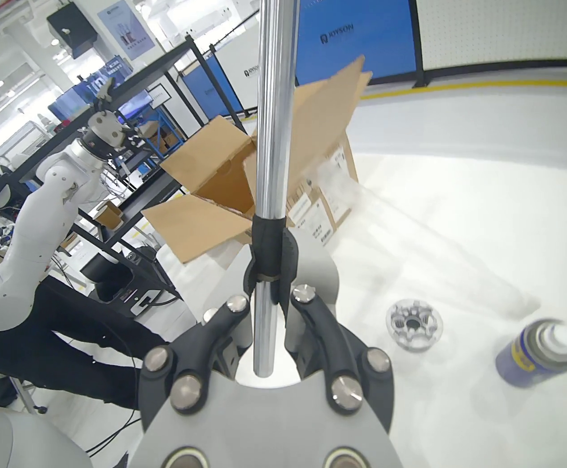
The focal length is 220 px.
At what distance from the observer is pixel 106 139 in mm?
432

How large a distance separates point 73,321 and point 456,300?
1.146 m

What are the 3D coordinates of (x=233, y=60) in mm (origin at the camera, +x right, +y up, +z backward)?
(-666, 2307, -2788)

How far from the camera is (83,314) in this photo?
776 millimetres

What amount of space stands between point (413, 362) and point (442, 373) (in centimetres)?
3.2

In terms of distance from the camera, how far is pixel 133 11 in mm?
2486

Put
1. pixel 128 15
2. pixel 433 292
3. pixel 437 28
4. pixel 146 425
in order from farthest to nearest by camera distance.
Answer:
pixel 128 15 → pixel 437 28 → pixel 433 292 → pixel 146 425

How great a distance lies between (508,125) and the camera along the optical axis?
122.3 centimetres

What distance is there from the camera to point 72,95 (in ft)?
8.803

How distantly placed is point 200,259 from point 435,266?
1.828 feet

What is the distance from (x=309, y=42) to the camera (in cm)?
210.1

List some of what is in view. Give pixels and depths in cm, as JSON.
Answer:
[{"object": "upright metal rod", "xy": [275, 110], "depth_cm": 8.9}]

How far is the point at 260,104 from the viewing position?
9.0 cm

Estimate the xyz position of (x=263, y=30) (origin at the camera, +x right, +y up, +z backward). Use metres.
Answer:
(-0.007, 0.078, -0.079)

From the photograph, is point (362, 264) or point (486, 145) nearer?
point (362, 264)

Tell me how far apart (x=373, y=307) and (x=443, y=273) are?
0.373 ft

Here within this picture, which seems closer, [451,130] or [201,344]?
[201,344]

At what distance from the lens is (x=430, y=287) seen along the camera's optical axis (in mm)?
312
